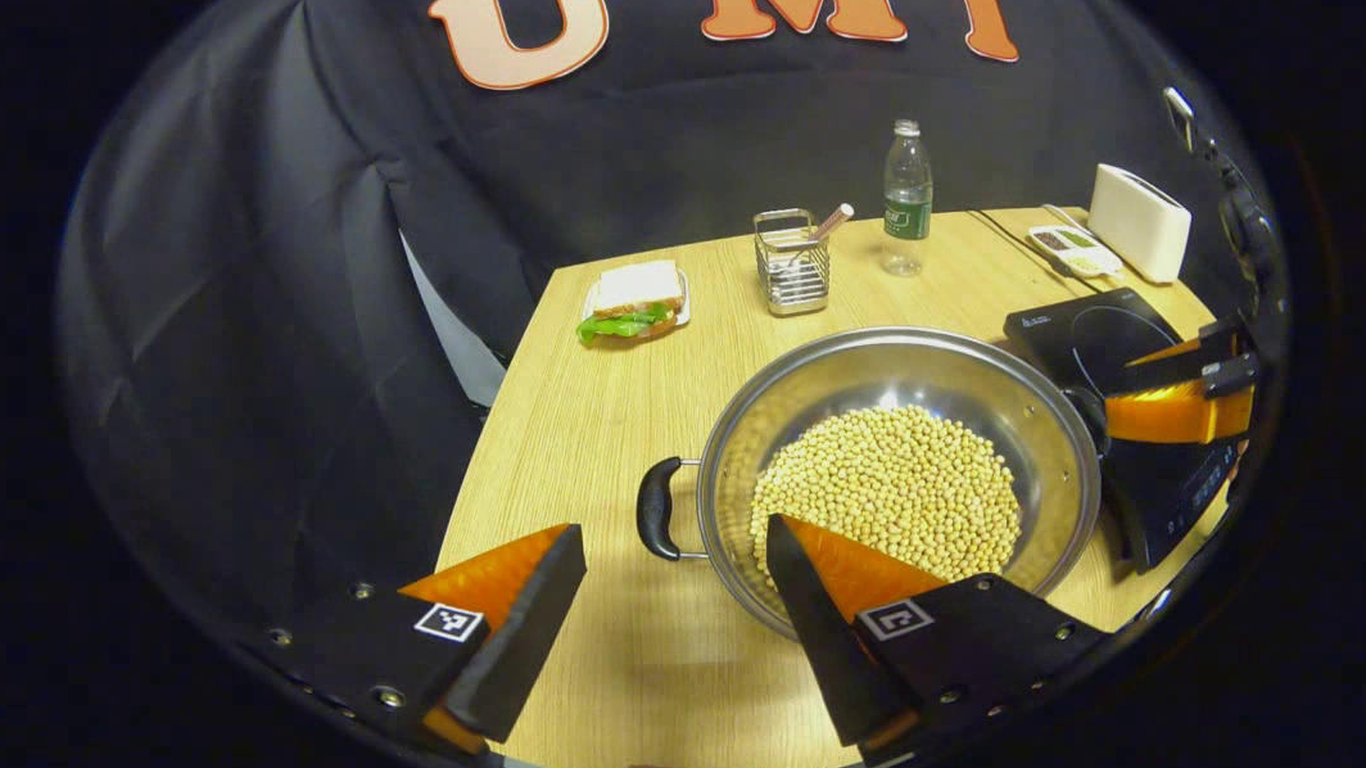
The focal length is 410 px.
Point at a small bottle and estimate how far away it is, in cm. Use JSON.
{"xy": [905, 185], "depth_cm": 39.0}
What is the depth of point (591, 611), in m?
0.208
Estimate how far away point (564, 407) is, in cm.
38.8
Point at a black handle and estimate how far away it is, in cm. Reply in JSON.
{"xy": [655, 506], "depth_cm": 20.5}
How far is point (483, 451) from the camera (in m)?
0.354
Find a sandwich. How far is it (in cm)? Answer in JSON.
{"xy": [638, 297], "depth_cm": 44.9}
